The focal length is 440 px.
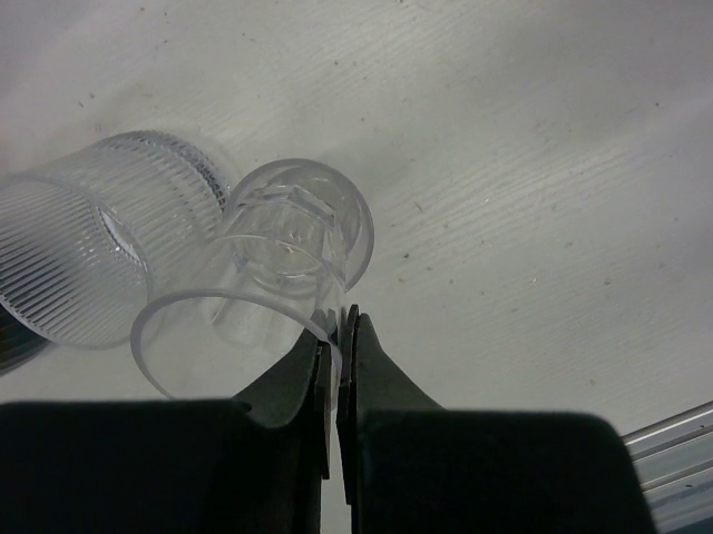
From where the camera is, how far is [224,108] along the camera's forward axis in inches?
9.15

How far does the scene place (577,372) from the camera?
0.932ft

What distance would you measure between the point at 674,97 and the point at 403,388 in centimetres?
24.2

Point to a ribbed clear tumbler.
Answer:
[84,261]

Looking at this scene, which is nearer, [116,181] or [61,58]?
[116,181]

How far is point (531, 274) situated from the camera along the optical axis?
0.859 ft

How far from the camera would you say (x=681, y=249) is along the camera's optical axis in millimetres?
256

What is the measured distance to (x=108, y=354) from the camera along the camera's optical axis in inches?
11.21

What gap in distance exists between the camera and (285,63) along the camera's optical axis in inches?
8.85

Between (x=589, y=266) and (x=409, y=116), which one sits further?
(x=589, y=266)

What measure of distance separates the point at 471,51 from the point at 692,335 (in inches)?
8.84

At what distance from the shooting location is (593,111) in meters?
0.230

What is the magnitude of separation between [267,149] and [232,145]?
20 mm

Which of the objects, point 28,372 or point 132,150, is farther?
point 28,372

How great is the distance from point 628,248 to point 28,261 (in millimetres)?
315

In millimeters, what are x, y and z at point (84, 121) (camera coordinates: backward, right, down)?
(-236, -153, -82)

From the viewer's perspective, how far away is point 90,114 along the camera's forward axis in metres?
0.234

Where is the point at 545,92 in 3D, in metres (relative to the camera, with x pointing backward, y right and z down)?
(-0.228, 0.096, -0.094)
